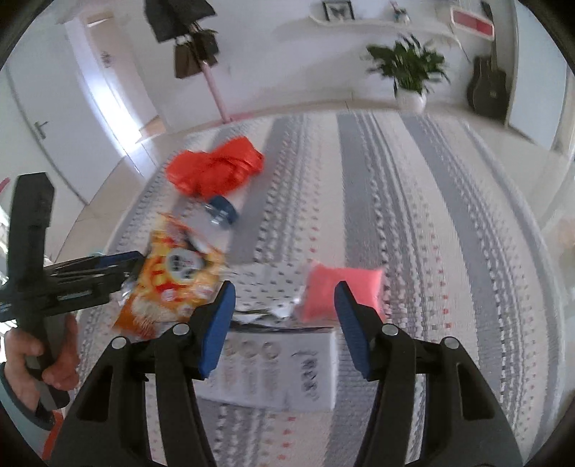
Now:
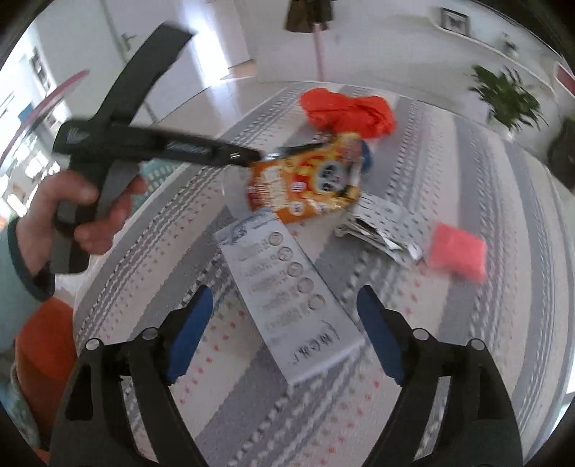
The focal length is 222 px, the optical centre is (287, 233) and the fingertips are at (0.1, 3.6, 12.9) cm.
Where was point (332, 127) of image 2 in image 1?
[199, 191]
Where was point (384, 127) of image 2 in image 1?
[245, 172]
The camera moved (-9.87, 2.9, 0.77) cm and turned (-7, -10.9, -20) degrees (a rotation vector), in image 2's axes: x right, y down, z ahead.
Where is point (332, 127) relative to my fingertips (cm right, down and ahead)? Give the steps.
Match in image 1: (199, 191)
Lens distortion: too large to triangulate
Depth ≈ 28.3 cm
Right of the camera ≈ 6.4 cm
Down from the camera ≈ -15.0 cm
Offset = (right, down, depth) − fingertips = (6.4, -15.0, 28.3) − (0.1, 3.6, 12.9) = (6.3, -18.6, 15.4) cm
Is that point where the fingertips would close? no
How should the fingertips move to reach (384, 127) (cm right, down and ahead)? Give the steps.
Match in image 1: (245, 172)
Lens distortion: too large to triangulate
Depth ≈ 25.6 cm
Right of the camera ≈ 13.2 cm
Down from the camera ≈ -14.4 cm
Offset = (right, down, depth) − fingertips = (13.2, -14.4, 25.6) − (0.1, 3.6, 12.9) = (13.1, -18.0, 12.7) cm
Is that point where the fingertips would close? no
